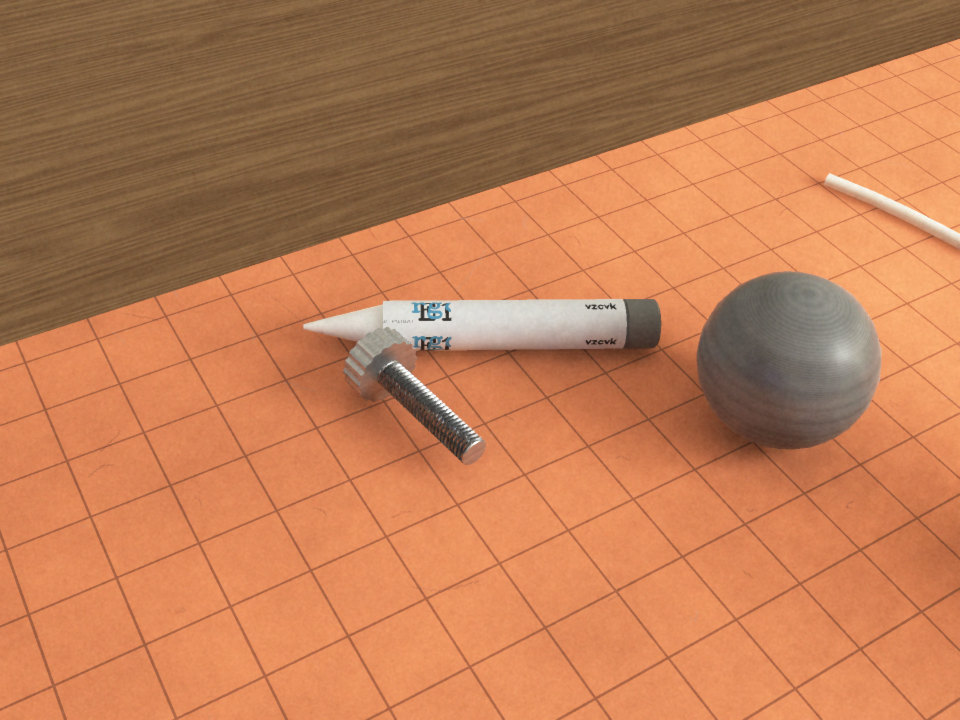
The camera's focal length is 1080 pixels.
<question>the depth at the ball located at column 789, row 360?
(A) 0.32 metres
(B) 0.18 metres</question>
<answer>(A)</answer>
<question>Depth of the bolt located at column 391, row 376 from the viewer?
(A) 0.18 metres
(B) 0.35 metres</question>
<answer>(B)</answer>
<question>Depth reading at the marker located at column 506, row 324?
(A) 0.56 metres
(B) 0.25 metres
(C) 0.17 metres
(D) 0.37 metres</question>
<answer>(D)</answer>
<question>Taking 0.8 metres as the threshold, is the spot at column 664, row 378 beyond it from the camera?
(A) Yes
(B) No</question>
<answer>(B)</answer>
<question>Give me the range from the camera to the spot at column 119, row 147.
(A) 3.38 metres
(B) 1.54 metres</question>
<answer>(B)</answer>
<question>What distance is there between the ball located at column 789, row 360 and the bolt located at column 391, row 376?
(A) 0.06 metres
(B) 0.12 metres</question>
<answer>(B)</answer>
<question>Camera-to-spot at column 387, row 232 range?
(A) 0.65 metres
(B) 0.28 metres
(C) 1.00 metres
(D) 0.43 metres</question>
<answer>(D)</answer>
